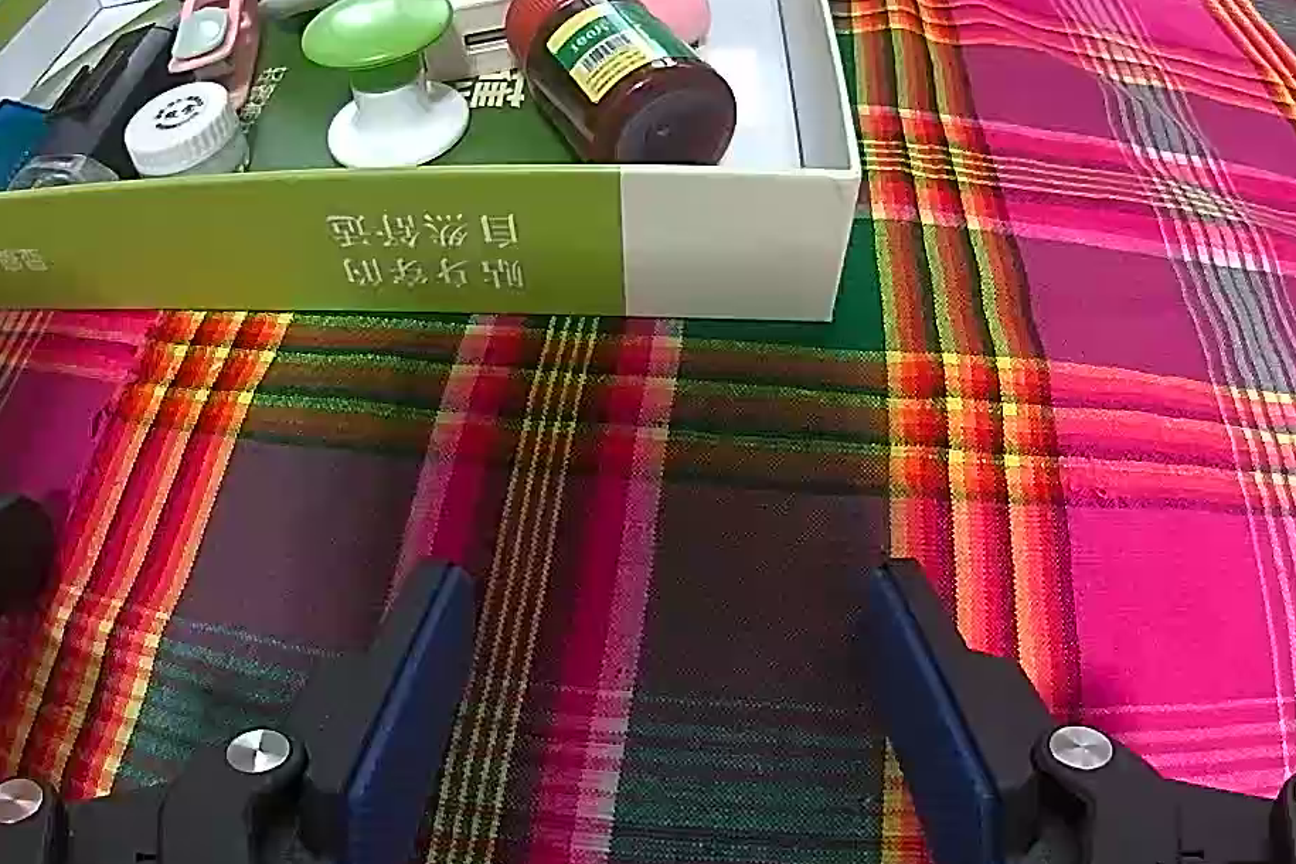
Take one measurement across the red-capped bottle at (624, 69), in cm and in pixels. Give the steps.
Physical span ≈ 2.9 cm
Edge pixels: (564, 137), (664, 25)
Apparent span = √((664 - 564)² + (137 - 25)²) = 150 px
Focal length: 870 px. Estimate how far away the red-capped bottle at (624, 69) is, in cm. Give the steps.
Distance = focal length × physical span / apparent span = 870 × 2.9 / 150 = 16.8 cm
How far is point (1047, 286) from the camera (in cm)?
16.2
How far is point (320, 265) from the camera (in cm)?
14.7
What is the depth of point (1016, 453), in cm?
13.9
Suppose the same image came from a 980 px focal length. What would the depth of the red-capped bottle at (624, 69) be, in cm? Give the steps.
Distance = focal length × physical span / apparent span = 980 × 2.9 / 150 = 18.9 cm
